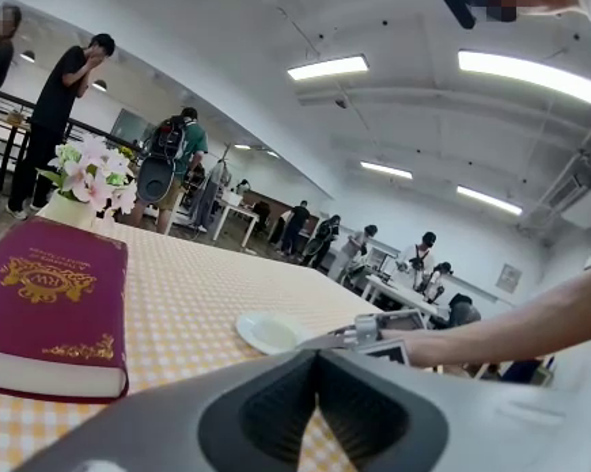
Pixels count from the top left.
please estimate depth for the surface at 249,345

0.29 m

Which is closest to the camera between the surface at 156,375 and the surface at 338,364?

The surface at 338,364

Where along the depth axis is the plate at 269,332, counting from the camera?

0.36 m

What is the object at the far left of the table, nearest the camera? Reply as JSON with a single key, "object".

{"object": "thick dark red book with gold decoration on its cover"}

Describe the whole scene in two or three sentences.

A gripper's dark jaws reach over a table with a yellow and white checked cloth, where there are a thick book, some flowers and a small pale dish. An arm comes in from the right. Behind the table is a large white room with bright ceiling lights, where several people are standing or working around other tables.

